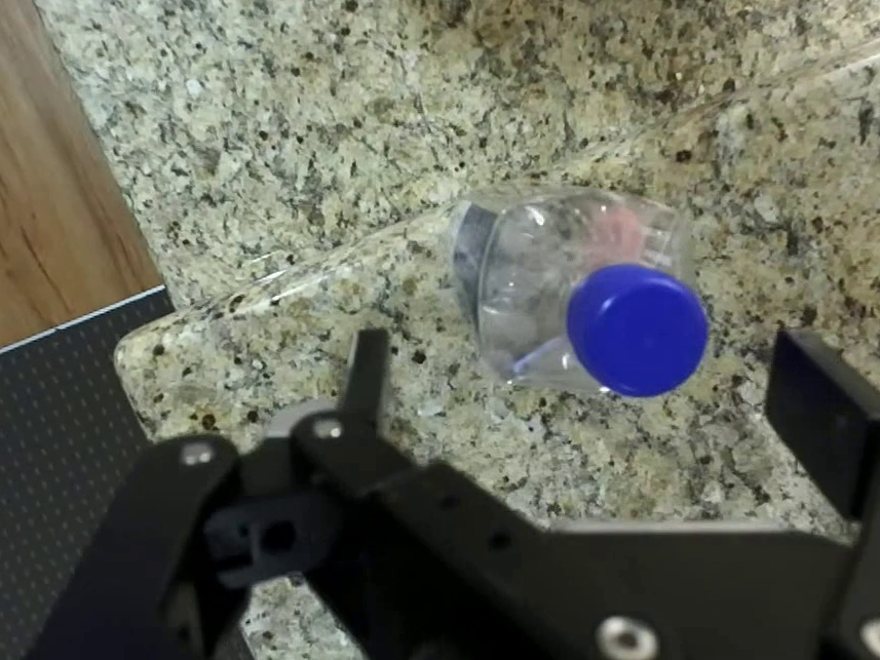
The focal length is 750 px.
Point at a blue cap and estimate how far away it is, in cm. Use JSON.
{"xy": [635, 319], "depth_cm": 17.3}
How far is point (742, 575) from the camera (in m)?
0.089
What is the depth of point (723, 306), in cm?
36.3
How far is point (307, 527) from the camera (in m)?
0.115
